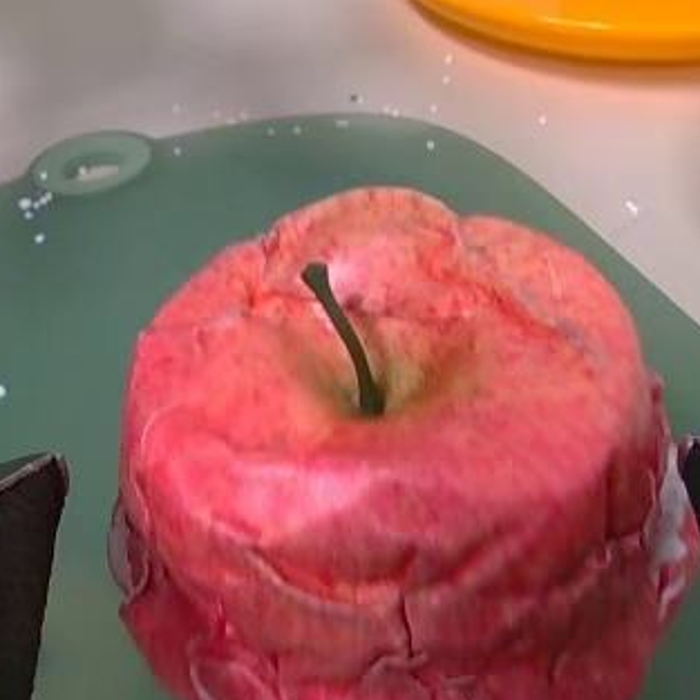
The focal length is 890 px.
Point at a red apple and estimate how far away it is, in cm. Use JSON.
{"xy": [392, 486], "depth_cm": 8.7}
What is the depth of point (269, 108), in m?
0.276
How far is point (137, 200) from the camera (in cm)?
24.3
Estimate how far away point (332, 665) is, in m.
0.093
